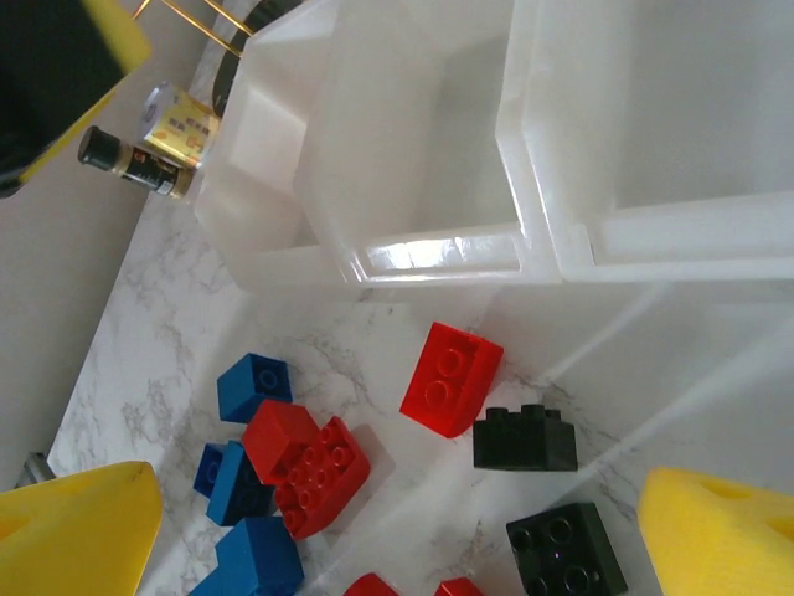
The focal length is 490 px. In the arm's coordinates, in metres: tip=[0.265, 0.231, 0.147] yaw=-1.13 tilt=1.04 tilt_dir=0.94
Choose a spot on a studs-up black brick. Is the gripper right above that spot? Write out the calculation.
Studs-up black brick: at (563, 555)
Spot straight below the gripper: (621, 509)
Gap right in the image ≈ -0.018 m
Gap up in the image ≈ -0.016 m
Image right, in the arm's axes = (cos(yaw), sin(yaw)) = (cos(-1.13), sin(-1.13)) = (0.427, -0.904)
Image up, in the arm's axes = (-sin(yaw), cos(yaw)) = (0.904, 0.427)
Move = gap right × image right + gap up × image up = -0.018 × (0.427, -0.904) + (-0.016) × (0.904, 0.427) = (-0.022, 0.009) m
Target = tip + move = (0.265, 0.231) + (-0.022, 0.009) = (0.243, 0.240) m
Length of the move = √((-0.022)² + 0.009²) = 0.024 m
Lined up (within 0.02 m)? 0.024 ≥ 0.02, so no
